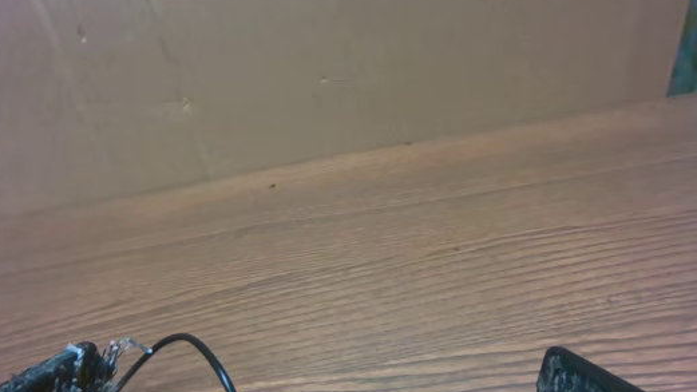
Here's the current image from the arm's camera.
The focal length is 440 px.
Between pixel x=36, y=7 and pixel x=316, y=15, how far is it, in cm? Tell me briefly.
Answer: The distance from pixel x=316, y=15 to pixel x=36, y=7 is 34.5 centimetres.
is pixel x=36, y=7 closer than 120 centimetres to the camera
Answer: yes
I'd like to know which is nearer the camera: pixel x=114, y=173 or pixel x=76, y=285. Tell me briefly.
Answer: Between pixel x=114, y=173 and pixel x=76, y=285, the one that comes first in depth is pixel x=76, y=285.
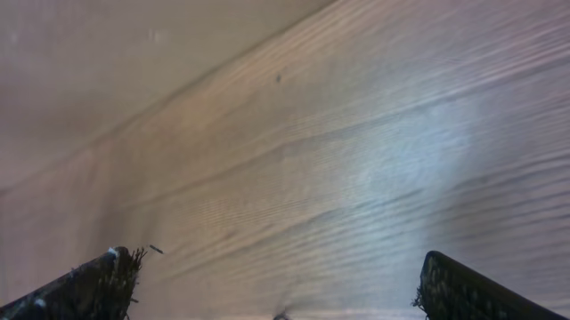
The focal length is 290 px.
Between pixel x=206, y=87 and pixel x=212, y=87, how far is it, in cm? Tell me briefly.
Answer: The distance from pixel x=212, y=87 to pixel x=206, y=87 is 1.4 centimetres.
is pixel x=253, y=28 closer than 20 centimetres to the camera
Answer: no
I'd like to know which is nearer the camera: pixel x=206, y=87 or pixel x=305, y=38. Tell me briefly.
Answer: Between pixel x=206, y=87 and pixel x=305, y=38, the one that comes first in depth is pixel x=305, y=38.
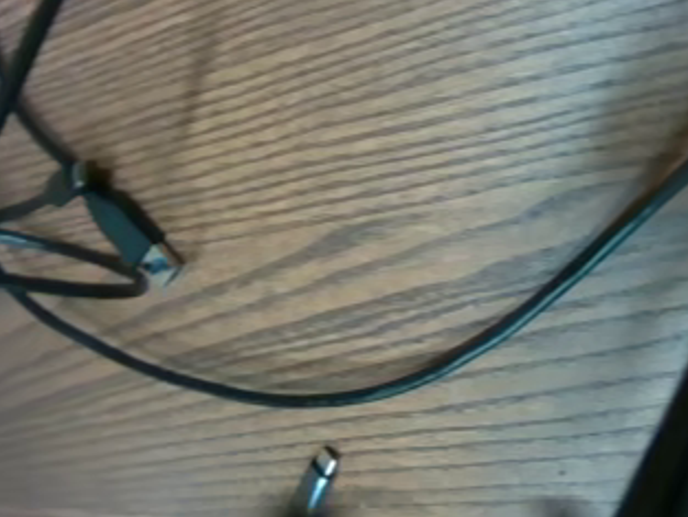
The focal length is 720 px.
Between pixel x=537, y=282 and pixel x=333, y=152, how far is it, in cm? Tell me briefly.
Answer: The distance from pixel x=333, y=152 to pixel x=537, y=282 is 7.5 centimetres.
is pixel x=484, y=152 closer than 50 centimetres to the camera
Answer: yes
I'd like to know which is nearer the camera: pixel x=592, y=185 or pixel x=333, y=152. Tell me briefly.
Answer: Between pixel x=592, y=185 and pixel x=333, y=152, the one that comes first in depth is pixel x=592, y=185.
